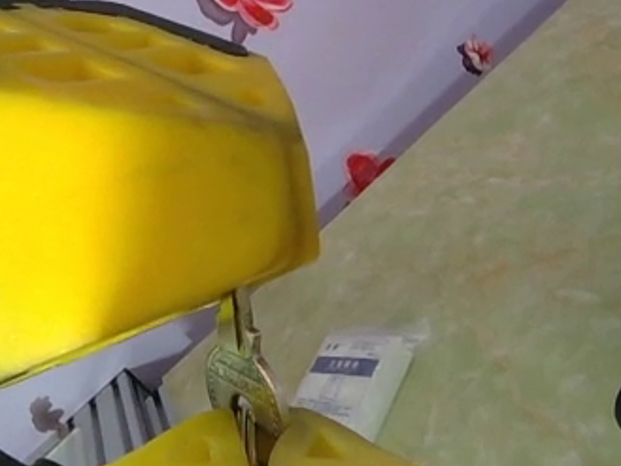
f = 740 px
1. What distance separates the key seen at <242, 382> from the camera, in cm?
8.8 cm
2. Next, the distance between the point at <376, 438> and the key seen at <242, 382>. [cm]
39.7 cm
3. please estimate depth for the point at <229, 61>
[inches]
3.9 in
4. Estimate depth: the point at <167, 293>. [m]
0.074 m
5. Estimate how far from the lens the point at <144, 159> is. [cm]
7.1 cm
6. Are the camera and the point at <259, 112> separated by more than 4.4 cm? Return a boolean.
True
